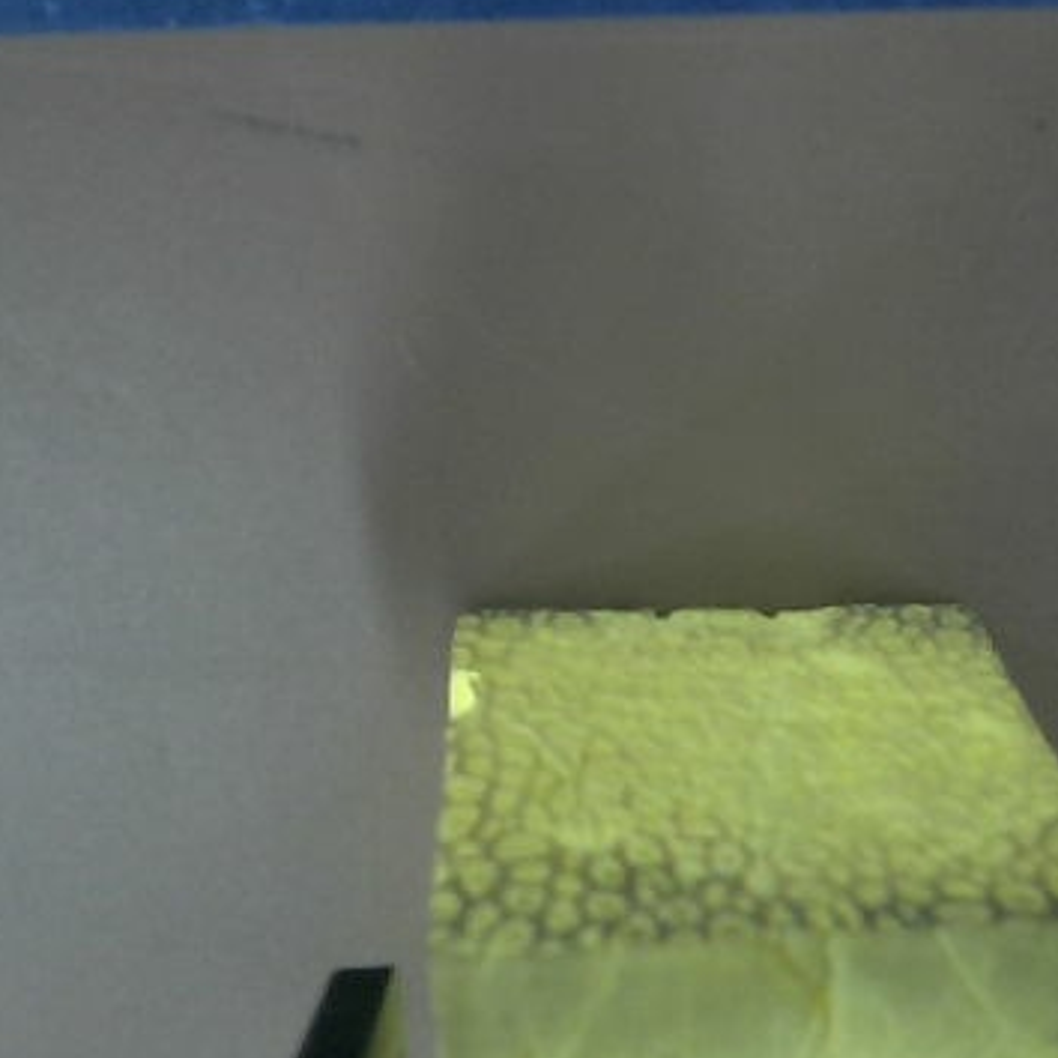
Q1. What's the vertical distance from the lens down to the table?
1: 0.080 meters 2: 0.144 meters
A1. 2

